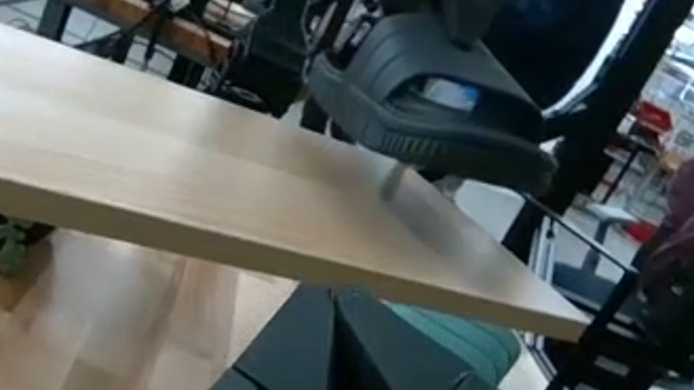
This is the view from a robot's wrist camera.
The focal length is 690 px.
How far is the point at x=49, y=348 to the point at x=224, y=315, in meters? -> 0.146
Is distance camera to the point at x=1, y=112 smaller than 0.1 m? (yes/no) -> no
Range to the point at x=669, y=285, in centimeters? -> 90.2
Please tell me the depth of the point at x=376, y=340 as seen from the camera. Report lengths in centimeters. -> 8.3
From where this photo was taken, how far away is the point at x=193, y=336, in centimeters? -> 44.2
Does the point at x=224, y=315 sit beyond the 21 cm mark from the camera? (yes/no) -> yes
